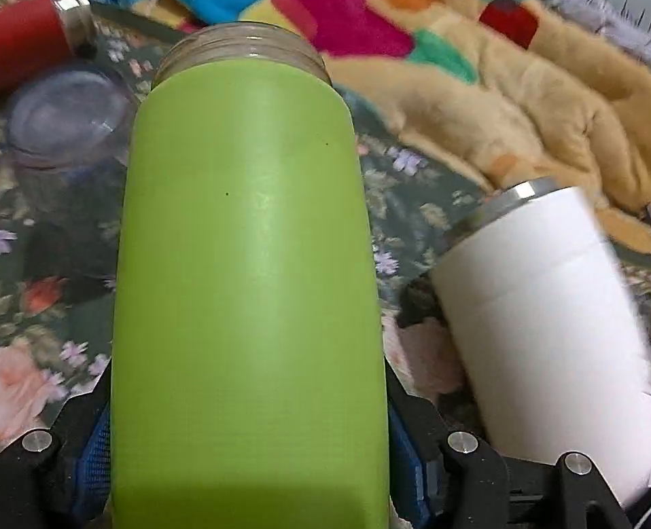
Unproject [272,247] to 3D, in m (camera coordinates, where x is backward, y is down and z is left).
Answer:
(-0.078, -0.003, 0.010)

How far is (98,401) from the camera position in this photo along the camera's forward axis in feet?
0.254

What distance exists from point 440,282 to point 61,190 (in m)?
0.158

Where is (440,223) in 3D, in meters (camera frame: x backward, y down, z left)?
(-0.230, -0.023, -0.065)

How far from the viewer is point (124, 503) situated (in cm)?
6.3

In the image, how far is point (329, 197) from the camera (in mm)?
88

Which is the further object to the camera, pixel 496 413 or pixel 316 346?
pixel 496 413

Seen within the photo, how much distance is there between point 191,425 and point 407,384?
5.69 inches

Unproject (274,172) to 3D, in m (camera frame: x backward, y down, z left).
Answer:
(-0.082, -0.018, 0.010)

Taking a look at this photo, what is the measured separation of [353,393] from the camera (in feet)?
0.255

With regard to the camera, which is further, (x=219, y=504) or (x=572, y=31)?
(x=572, y=31)

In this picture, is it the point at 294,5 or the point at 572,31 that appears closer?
the point at 294,5

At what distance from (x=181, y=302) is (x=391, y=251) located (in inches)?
6.19

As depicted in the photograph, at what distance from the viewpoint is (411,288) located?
8.33 inches

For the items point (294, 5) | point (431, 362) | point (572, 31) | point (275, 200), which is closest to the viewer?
point (275, 200)

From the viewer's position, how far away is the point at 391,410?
3.52 inches

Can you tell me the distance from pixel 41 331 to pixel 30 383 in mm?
26

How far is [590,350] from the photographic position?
0.130 m

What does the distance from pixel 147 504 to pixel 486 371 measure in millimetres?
141

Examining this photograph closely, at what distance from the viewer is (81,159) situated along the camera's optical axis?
4.72 inches

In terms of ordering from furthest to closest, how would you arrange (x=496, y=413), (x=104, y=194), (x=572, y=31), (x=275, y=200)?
1. (x=572, y=31)
2. (x=496, y=413)
3. (x=104, y=194)
4. (x=275, y=200)

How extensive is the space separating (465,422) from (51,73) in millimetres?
241

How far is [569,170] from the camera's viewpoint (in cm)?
40.6
